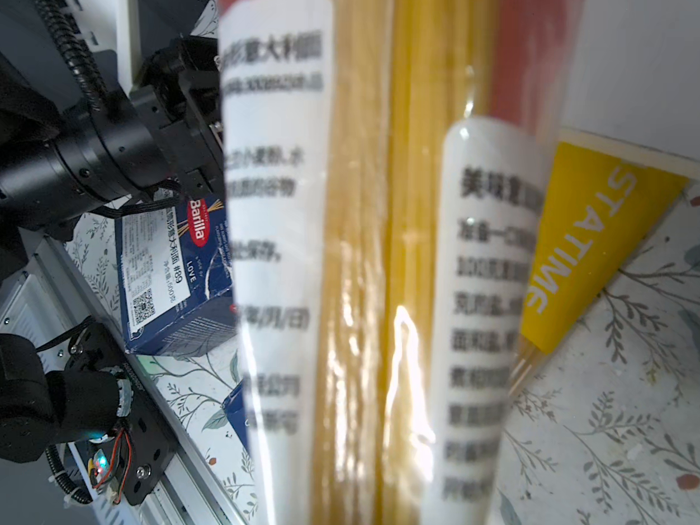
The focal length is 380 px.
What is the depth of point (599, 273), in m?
0.229
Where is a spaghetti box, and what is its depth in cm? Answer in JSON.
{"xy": [178, 313], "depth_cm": 29.1}
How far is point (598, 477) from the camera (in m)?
0.220
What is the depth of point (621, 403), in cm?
22.4
